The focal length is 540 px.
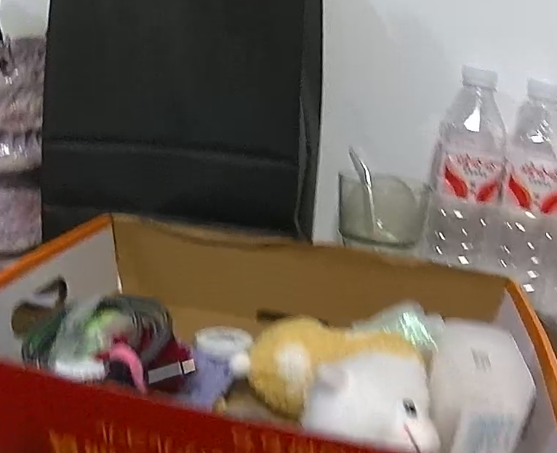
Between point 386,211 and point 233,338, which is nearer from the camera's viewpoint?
point 233,338

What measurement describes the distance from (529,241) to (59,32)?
1.556 ft

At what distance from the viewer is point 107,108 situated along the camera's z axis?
47.4cm

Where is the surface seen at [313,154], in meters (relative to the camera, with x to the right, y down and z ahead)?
(0.031, -0.065, 0.483)

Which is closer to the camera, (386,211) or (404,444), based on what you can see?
(404,444)

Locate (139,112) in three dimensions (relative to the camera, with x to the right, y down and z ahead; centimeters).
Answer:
(-12.0, -10.6, 46.9)

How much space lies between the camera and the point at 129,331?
307 mm

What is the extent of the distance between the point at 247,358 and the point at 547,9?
43.6 cm

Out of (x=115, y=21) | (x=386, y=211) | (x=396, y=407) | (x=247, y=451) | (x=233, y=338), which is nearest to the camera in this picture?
(x=247, y=451)

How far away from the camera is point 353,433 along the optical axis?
208mm

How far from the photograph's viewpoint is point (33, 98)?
1.705ft

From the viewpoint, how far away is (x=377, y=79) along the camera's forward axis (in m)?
0.521

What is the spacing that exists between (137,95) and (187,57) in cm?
5.8

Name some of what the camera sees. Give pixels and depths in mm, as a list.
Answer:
- white packet [481, 389]: 218 mm
- plush toy [343, 382]: 225 mm

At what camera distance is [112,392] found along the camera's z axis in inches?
8.07

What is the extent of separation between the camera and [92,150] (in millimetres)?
485

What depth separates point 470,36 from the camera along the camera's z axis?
484 millimetres

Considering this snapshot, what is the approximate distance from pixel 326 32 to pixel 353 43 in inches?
1.13
